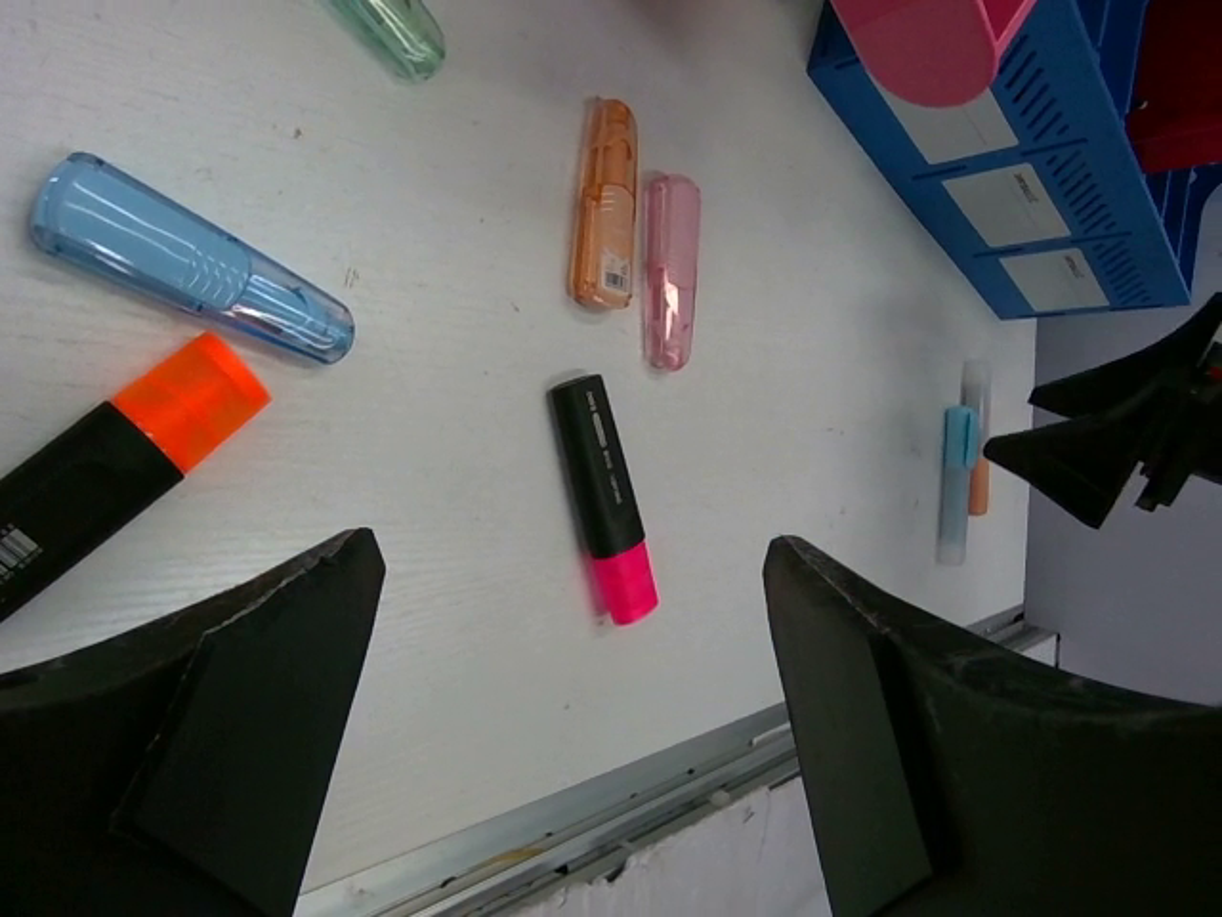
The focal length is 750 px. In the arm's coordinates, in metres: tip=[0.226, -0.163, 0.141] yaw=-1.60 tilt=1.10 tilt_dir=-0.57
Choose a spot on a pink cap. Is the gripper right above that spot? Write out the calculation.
Pink cap: at (625, 587)
Where the gripper would land: (308, 514)
Error right in the image ≈ 0.128 m
Error up in the image ≈ -0.037 m
Image right, in the arm's axes = (cos(yaw), sin(yaw)) = (cos(-1.60), sin(-1.60)) = (-0.029, -1.000)
Image up, in the arm's axes = (-sin(yaw), cos(yaw)) = (1.000, -0.029)
Move = error right × image right + error up × image up = 0.128 × (-0.029, -1.000) + (-0.037) × (1.000, -0.029) = (-0.041, -0.127) m
Target = tip + move = (0.226, -0.163) + (-0.041, -0.127) = (0.185, -0.290) m
Length of the move = √((-0.041)² + (-0.127)²) = 0.133 m
Lined up (within 0.02 m)? 0.133 ≥ 0.02, so no
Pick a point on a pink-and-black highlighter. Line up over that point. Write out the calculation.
Pink-and-black highlighter: at (613, 533)
Where the gripper would land: (308, 514)
Error right in the image ≈ 0.120 m
Error up in the image ≈ -0.013 m
Image right, in the arm's axes = (cos(yaw), sin(yaw)) = (cos(-1.60), sin(-1.60)) = (-0.029, -1.000)
Image up, in the arm's axes = (-sin(yaw), cos(yaw)) = (1.000, -0.029)
Move = error right × image right + error up × image up = 0.120 × (-0.029, -1.000) + (-0.013) × (1.000, -0.029) = (-0.016, -0.120) m
Target = tip + move = (0.226, -0.163) + (-0.016, -0.120) = (0.210, -0.283) m
Length of the move = √((-0.016)² + (-0.120)²) = 0.121 m
Lined up before moving (within 0.02 m)? 0.121 ≥ 0.02, so no
